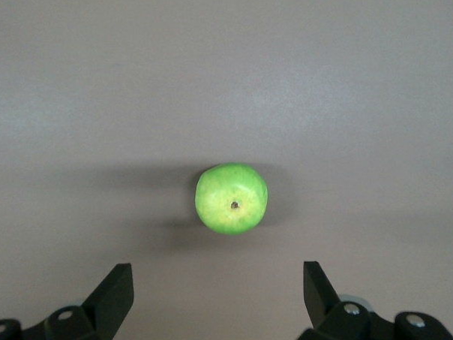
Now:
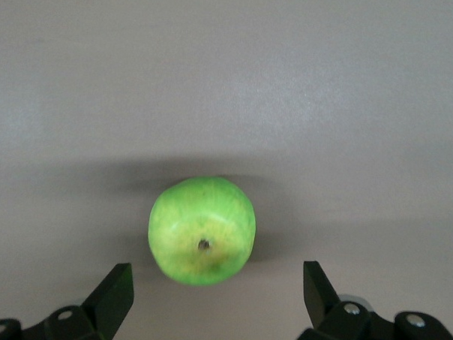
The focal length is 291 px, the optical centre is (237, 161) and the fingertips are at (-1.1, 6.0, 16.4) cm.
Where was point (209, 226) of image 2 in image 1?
[238, 193]
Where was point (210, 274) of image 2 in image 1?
[238, 224]
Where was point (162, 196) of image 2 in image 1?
[205, 173]
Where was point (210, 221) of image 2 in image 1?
[239, 190]
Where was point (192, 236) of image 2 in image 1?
[227, 199]
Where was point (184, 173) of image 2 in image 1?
[215, 163]
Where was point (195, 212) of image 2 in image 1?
[230, 183]
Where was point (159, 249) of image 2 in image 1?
[205, 207]
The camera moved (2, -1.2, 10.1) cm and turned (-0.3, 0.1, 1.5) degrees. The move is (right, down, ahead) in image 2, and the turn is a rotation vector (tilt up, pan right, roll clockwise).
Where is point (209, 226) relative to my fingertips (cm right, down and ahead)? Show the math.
Match in image 1: (238, 193)
Lens distortion: small
Corrected for the turn = (238, 193) rotated by (0.3, -0.1, -1.5) degrees = (238, 191)
Parallax in y = 191 - 226 = -35 px
Pixels from centre = 191 - 161 = 30 px
Depth = (focal length * move down - pixels from centre * move ahead) / parallax = (291 * (-1.2) - 30 * 10.1) / (-35) = (-349.2 - 303) / (-35) = -652.2 / (-35) = 18.6 cm
Right of the camera = (x - centre x) * depth / focal length = (209 - 237) * 18.6 / 291 = -1.8 cm
Down from the camera = (y - centre y) * depth / focal length = (226 - 161) * 18.6 / 291 = 4.2 cm
From the fingertips = (right, down, depth) - fingertips = (-1.8, 4.2, 18.6) - (-1.1, 6.0, 16.4) = (-0.7, -1.8, 2.2) cm
Between the fingers? no
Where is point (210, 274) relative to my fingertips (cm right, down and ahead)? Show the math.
Match in image 1: (238, 224)
Lens distortion: small
Corrected for the turn = (238, 224) rotated by (0.3, -0.1, -1.5) degrees = (239, 222)
Parallax in y = 222 - 274 = -52 px
Pixels from centre = 222 - 161 = 61 px
Depth = (focal length * move down - pixels from centre * move ahead) / parallax = (291 * (-1.2) - 61 * 10.1) / (-52) = (-349.2 - 616.1) / (-52) = -965.3 / (-52) = 18.6 cm
Right of the camera = (x - centre x) * depth / focal length = (210 - 237) * 18.6 / 291 = -1.7 cm
Down from the camera = (y - centre y) * depth / focal length = (274 - 161) * 18.6 / 291 = 7.2 cm
From the fingertips = (right, down, depth) - fingertips = (-1.7, 7.2, 18.6) - (-1.1, 6.0, 16.4) = (-0.6, 1.2, 2.2) cm
Between the fingers? no
